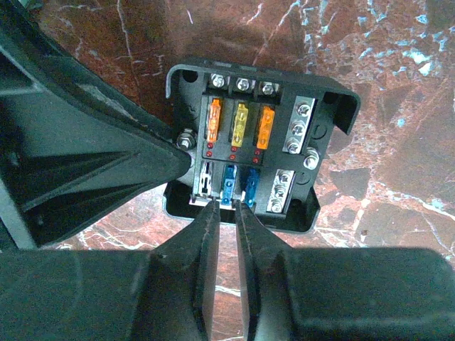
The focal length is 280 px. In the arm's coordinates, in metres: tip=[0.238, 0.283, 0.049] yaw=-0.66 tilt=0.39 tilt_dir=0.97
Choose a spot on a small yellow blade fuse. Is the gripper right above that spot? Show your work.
Small yellow blade fuse: pixel (242, 110)
Spot straight below the gripper: (220, 193)
Gap right in the picture ≈ 0.012 m
Gap up in the picture ≈ 0.050 m
Picture right, in the arm's axes = (cos(yaw), sin(yaw)) = (cos(-0.66), sin(-0.66)) = (0.790, -0.613)
Picture up, in the arm's axes = (-sin(yaw), cos(yaw)) = (0.613, 0.790)
Move = gap right × picture right + gap up × picture up = 0.012 × (0.790, -0.613) + 0.050 × (0.613, 0.790) = (0.040, 0.032) m
New position = tip + move = (0.238, 0.283) + (0.040, 0.032) = (0.278, 0.315) m
Length of the move = √(0.040² + 0.032²) = 0.051 m
Lined up (within 0.02 m)? 0.051 ≥ 0.02, so no
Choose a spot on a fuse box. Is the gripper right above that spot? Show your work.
Fuse box: pixel (263, 122)
Spot straight below the gripper: (220, 193)
Gap right in the picture ≈ 0.021 m
Gap up in the picture ≈ 0.044 m
Picture right, in the arm's axes = (cos(yaw), sin(yaw)) = (cos(-0.66), sin(-0.66)) = (0.790, -0.613)
Picture up, in the arm's axes = (-sin(yaw), cos(yaw)) = (0.613, 0.790)
Move = gap right × picture right + gap up × picture up = 0.021 × (0.790, -0.613) + 0.044 × (0.613, 0.790) = (0.044, 0.022) m
New position = tip + move = (0.238, 0.283) + (0.044, 0.022) = (0.282, 0.305) m
Length of the move = √(0.044² + 0.022²) = 0.049 m
Lined up (within 0.02 m)? 0.049 ≥ 0.02, so no
